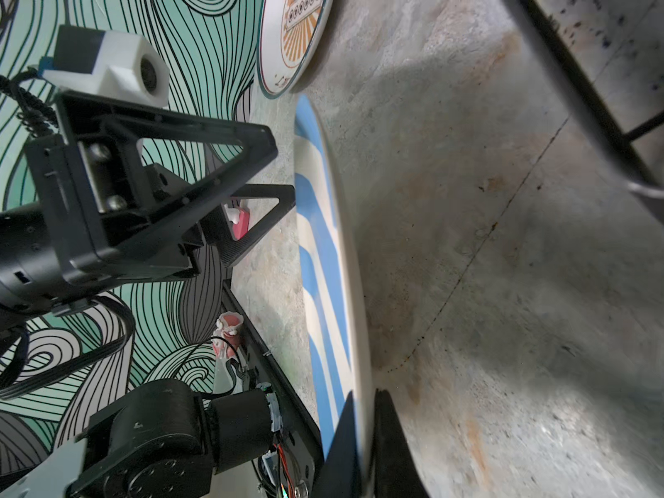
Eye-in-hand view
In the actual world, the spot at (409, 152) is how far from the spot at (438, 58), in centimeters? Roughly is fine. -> 5 cm
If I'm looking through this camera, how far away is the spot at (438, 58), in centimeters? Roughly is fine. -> 16 cm
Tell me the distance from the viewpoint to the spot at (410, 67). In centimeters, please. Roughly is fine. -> 18 cm
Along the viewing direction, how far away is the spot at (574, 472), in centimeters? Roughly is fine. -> 10 cm
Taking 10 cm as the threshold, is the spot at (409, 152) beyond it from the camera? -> Yes
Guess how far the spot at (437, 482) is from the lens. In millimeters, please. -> 151 mm
